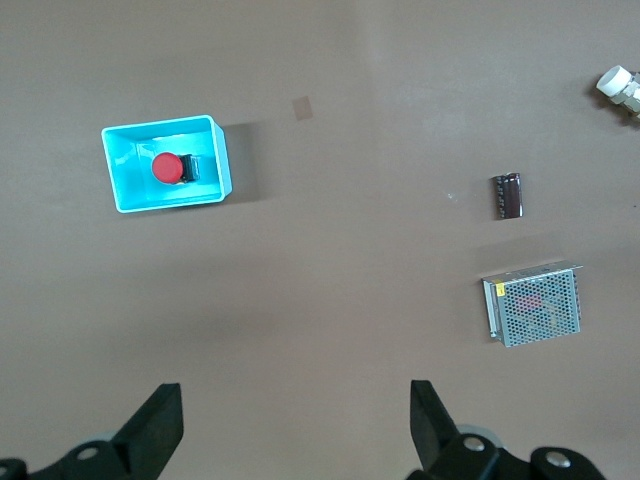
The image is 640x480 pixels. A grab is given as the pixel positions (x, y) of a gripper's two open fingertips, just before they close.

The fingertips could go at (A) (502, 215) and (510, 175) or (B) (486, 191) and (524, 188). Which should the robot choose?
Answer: B

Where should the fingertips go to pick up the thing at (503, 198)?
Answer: [[490, 197], [522, 194]]

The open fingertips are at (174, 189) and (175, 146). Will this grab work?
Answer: Yes

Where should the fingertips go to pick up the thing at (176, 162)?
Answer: [[174, 145], [175, 190]]

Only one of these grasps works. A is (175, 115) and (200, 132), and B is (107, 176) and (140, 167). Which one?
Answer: B

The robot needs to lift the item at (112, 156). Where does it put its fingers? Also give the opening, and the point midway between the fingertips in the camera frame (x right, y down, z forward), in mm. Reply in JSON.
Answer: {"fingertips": [[140, 108], [154, 149]], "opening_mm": 55, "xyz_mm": [-233, -153, 512]}

